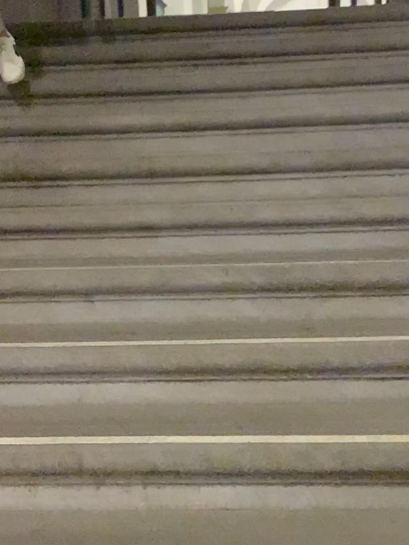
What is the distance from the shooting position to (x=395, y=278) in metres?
2.59

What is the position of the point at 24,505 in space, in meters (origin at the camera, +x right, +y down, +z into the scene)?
(-0.38, 0.49, 2.05)

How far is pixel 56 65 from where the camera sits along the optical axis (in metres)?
4.14

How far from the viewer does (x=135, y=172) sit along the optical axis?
10.9 ft

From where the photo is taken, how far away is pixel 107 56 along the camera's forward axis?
4.21m

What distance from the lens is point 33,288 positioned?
2.74 m

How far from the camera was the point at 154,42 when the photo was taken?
429 centimetres

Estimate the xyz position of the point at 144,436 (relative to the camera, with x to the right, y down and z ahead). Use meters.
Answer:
(-0.13, 0.36, 2.17)

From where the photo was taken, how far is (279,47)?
163 inches

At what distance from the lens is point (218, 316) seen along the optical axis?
2.51 metres

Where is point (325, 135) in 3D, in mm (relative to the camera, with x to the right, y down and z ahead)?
(425, -479, 3481)

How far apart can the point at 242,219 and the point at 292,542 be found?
51.8 inches

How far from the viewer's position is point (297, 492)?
1984mm

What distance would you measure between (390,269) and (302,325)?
1.16 feet
